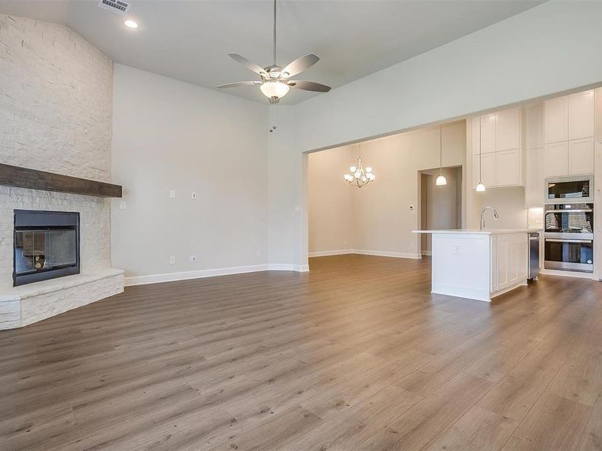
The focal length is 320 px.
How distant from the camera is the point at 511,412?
178 cm

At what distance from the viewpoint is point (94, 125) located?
4859mm

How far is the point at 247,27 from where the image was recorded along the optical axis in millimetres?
4244

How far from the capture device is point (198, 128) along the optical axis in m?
6.19

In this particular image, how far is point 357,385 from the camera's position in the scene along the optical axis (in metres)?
2.09

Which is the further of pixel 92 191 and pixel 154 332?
pixel 92 191

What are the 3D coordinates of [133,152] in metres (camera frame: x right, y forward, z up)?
(-2.85, 5.44, 1.24)

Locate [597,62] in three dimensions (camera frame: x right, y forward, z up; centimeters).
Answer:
(319, 334, 175)

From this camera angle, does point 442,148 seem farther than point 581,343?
Yes

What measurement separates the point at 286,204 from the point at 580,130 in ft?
19.5

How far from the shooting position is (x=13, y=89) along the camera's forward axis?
3.70 m

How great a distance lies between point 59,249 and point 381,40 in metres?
5.34

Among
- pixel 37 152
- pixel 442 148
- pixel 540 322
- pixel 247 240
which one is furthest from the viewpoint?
pixel 442 148

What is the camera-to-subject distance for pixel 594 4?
3356 mm

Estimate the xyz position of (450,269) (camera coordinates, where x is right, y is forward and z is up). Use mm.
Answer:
(2272, 4767, -668)

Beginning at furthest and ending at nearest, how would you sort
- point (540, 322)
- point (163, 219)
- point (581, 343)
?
point (163, 219), point (540, 322), point (581, 343)

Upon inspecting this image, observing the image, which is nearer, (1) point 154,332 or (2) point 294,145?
(1) point 154,332

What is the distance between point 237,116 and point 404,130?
3500 mm

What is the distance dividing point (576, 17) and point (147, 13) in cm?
501

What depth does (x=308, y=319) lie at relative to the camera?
11.7 feet

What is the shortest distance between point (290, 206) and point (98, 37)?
4.35 metres

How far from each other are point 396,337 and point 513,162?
5854 millimetres

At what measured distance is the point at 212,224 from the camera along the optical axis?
6.39 metres
